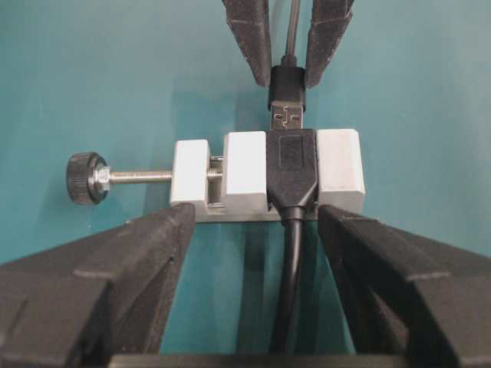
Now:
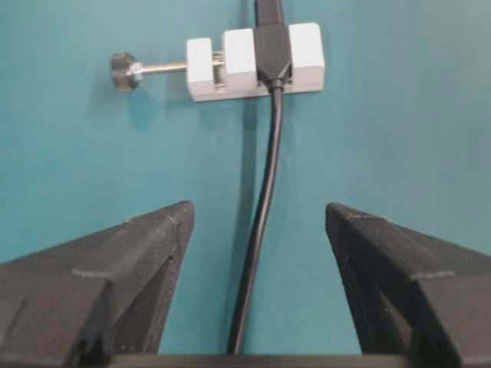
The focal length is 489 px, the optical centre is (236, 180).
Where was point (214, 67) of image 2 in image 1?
[209, 180]
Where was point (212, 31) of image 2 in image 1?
[211, 126]
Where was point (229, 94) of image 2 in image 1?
[228, 217]
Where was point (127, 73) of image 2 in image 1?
[90, 181]
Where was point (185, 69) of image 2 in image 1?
[169, 180]
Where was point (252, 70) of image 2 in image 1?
[261, 191]
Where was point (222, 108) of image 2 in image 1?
[218, 234]
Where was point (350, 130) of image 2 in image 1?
hidden
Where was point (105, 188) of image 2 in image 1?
hidden
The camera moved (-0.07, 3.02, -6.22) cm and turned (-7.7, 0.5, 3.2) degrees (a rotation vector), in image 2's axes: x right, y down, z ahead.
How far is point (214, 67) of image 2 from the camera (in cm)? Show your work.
Match in image 1: (209, 180)
Lens distortion: small
With the camera's turn undone = (209, 180) rotated by (7.7, -0.5, -3.2) degrees = (203, 116)
Shift in y = 116 - 67 = 49 px
Pixels from centre = 116 - 180 = -64 px
Depth = (focal length × move down - pixels from centre × move ahead) / shift = (489 × 3.02 - (-64) × (-6.22)) / 49 = (1476.78 - 398.08) / 49 = 1078.7 / 49 = 22.0 cm
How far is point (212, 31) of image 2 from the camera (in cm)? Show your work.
Match in image 1: (211, 126)
Lens distortion: small
With the camera's turn undone = (211, 126) rotated by (7.7, -0.5, -3.2) degrees = (201, 60)
Shift in y = 60 - 31 = 29 px
Pixels from centre = 60 - 180 = -120 px
Depth = (focal length × move down - pixels from centre × move ahead) / shift = (489 × 3.02 - (-120) × (-6.22)) / 29 = (1476.78 - 746.4) / 29 = 730.38 / 29 = 25.2 cm
